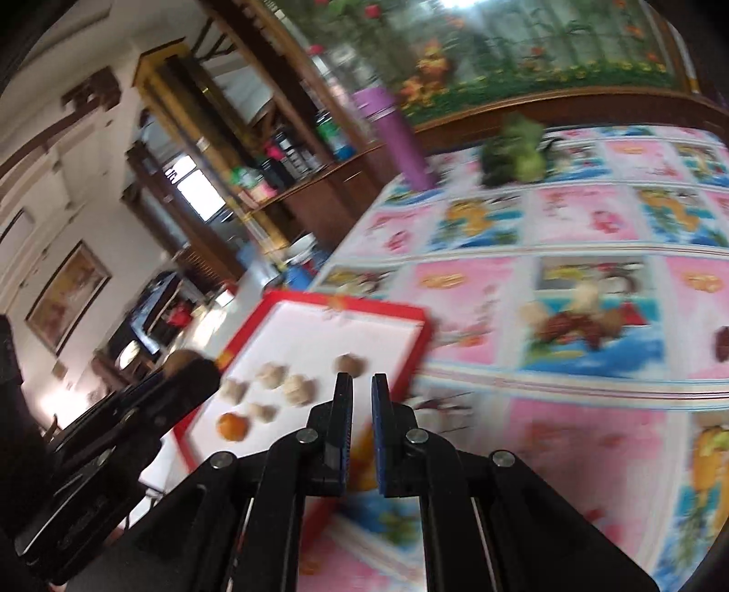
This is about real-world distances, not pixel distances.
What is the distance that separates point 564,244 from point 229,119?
230.9cm

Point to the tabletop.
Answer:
[592,437]

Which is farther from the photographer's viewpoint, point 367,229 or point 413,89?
point 413,89

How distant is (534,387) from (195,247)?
3892 mm

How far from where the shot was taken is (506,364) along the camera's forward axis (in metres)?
0.188

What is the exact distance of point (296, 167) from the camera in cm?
161.3

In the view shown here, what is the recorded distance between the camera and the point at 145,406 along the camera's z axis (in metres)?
0.082

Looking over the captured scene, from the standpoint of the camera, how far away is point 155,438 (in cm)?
7.7

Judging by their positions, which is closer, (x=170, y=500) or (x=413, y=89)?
(x=170, y=500)

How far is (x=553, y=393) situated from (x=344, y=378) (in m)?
0.144

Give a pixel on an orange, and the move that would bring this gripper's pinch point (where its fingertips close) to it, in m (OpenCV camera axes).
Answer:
(233, 426), offset (-0.134, 0.086, 0.121)

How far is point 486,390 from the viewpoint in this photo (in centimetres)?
18.3

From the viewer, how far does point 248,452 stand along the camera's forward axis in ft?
0.795

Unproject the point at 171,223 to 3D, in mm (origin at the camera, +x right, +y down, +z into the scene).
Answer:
(-2934, -1302, 3472)

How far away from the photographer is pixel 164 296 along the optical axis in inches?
114.95

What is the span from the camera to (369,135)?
1.271 meters

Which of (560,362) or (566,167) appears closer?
(560,362)

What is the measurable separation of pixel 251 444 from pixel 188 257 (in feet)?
13.783

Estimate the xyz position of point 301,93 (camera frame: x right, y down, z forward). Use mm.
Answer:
(-343, -1225, 1231)
